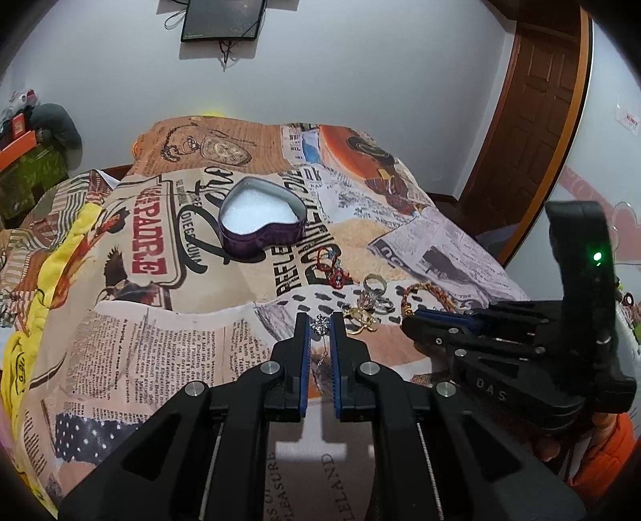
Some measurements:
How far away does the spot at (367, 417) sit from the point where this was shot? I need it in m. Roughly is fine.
Roughly 0.07 meters.

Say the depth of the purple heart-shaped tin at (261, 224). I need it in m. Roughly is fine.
Roughly 0.26 meters.

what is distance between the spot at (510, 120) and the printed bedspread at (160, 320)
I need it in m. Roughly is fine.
Roughly 2.34 meters.

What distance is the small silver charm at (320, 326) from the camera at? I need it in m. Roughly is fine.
Roughly 0.17 meters.

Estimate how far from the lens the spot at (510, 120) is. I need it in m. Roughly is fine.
Roughly 1.31 meters.

